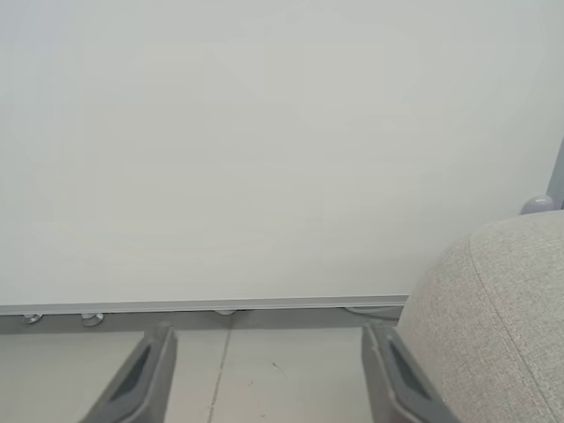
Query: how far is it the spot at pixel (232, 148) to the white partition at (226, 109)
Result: ~0.048 m
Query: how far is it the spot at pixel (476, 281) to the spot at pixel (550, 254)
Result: ~0.049 m
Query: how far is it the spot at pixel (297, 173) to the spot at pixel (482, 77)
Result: ~0.244 m
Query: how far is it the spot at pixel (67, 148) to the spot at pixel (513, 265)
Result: ~0.543 m
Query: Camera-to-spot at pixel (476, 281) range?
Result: ~0.324 m
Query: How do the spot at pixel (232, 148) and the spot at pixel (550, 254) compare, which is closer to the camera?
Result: the spot at pixel (550, 254)
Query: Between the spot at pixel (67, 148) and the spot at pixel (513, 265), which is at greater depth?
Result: the spot at pixel (67, 148)
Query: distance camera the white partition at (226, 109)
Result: ~0.597 m
